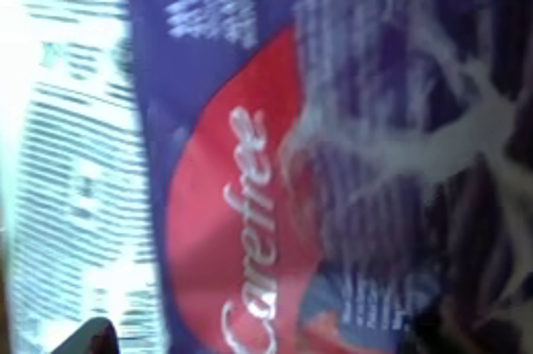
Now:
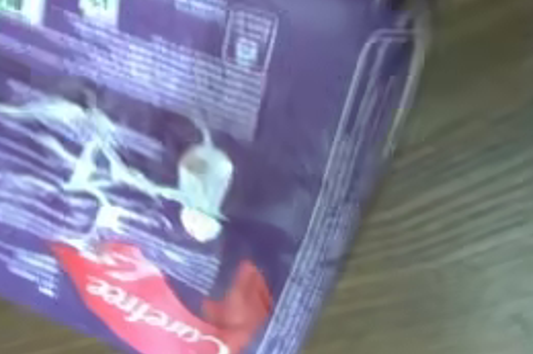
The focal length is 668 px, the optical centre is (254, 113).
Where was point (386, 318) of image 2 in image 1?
out of view
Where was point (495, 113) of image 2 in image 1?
out of view
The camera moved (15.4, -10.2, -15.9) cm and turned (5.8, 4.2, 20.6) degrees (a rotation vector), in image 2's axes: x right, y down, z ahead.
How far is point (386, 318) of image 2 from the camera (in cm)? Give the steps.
Same point in image 1: out of view, so can't triangulate
Depth ≈ 21.4 cm
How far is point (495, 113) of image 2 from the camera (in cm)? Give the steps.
Same point in image 1: out of view, so can't triangulate
Depth ≈ 17.9 cm
